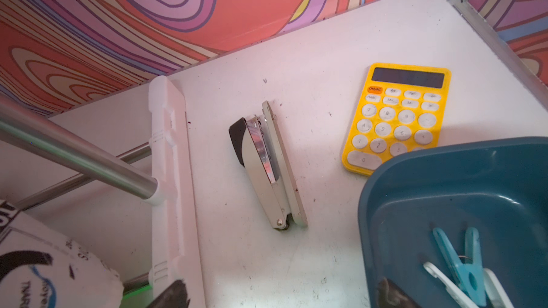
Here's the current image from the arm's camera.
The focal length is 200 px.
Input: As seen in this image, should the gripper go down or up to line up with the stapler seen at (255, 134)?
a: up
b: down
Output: a
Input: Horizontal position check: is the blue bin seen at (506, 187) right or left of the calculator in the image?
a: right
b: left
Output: a
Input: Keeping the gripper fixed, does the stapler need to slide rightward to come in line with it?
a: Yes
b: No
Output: a
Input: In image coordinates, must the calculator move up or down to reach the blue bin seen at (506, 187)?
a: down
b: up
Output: a
